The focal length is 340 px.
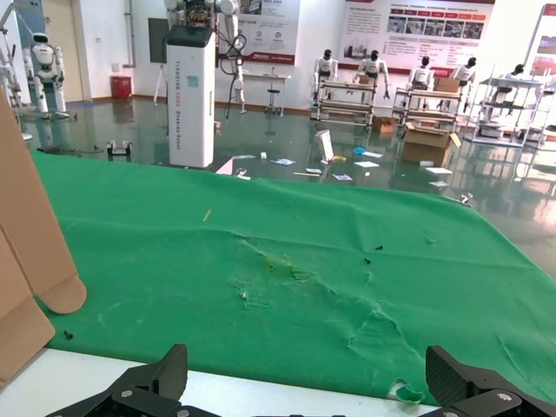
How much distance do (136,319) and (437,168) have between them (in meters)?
4.516

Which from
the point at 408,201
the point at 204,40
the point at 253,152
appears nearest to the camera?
the point at 408,201

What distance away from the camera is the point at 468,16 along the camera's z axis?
5952mm

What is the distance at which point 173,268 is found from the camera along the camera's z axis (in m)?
0.454

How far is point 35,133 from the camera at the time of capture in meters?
4.231

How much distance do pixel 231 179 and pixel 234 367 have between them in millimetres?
537

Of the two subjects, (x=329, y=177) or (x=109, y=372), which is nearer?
(x=109, y=372)

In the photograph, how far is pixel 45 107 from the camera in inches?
204.40

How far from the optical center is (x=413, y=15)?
6116 mm

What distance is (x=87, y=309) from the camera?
0.366m

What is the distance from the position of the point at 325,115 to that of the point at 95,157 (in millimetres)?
4595

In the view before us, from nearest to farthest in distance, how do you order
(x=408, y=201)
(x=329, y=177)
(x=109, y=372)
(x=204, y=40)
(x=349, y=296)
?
1. (x=109, y=372)
2. (x=349, y=296)
3. (x=408, y=201)
4. (x=204, y=40)
5. (x=329, y=177)

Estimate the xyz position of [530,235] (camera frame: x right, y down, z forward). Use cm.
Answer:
(204.3, 20.7, 274.5)

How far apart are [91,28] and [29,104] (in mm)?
1913

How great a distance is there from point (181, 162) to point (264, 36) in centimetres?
513.6

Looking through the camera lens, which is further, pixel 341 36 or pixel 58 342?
pixel 341 36

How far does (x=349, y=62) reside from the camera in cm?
653.9

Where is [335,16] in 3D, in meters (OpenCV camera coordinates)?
(1.053, -3.650, 6.365)

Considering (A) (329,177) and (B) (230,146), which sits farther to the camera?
(B) (230,146)

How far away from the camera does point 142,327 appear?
35.0 cm

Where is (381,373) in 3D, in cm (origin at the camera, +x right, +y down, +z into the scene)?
(9.6, 15.5, 32.0)

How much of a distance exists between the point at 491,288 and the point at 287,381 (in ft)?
1.103

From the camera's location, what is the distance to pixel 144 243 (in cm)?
50.7
